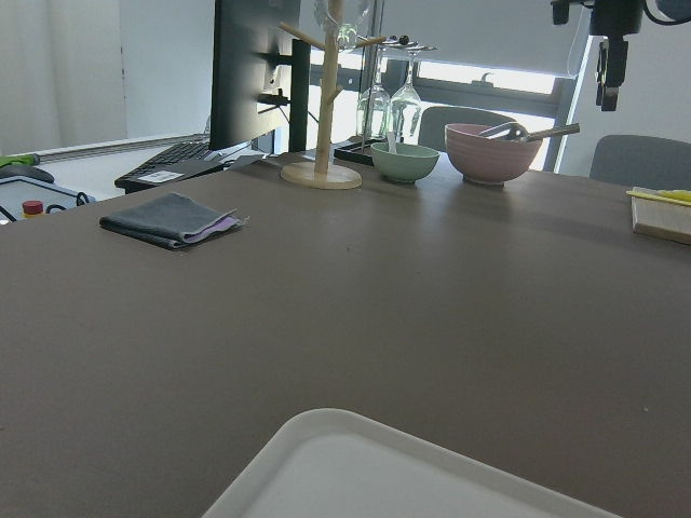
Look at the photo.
(1) Is the point at (x=130, y=196) further away from the camera than the point at (x=332, y=79)? (Y/N)
Solution: N.
(2) Which is at less depth: the point at (x=234, y=274) or the point at (x=322, y=475)?
Solution: The point at (x=322, y=475).
(3) Do you think the point at (x=449, y=324) or the point at (x=667, y=438) is closer to the camera?
Solution: The point at (x=667, y=438).
(4) what is distance of the point at (x=383, y=416) to the camera
No need to be exact.
Solution: 34 cm.
(5) Distance of the point at (x=130, y=196) relative to the point at (x=234, y=274)? No need to be exact.
Solution: 29 cm.
(6) I'm wondering how far the point at (x=667, y=438) is from the point at (x=383, y=416). No need to be exact.
Solution: 20 cm.
